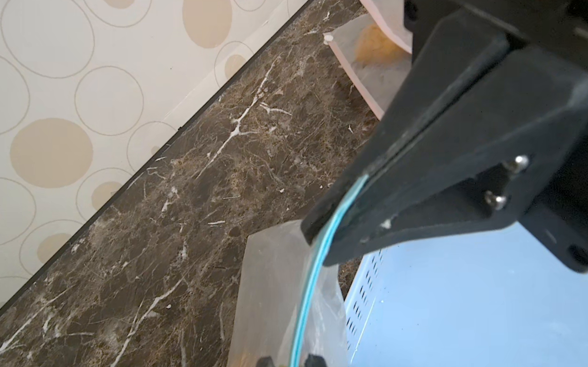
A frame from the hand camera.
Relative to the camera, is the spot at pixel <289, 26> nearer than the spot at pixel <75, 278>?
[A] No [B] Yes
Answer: A
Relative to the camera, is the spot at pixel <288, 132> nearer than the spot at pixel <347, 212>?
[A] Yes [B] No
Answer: B
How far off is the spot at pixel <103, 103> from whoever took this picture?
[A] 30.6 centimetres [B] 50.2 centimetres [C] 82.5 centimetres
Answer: B
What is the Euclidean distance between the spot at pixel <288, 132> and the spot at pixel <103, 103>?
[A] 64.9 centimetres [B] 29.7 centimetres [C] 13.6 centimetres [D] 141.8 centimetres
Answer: B
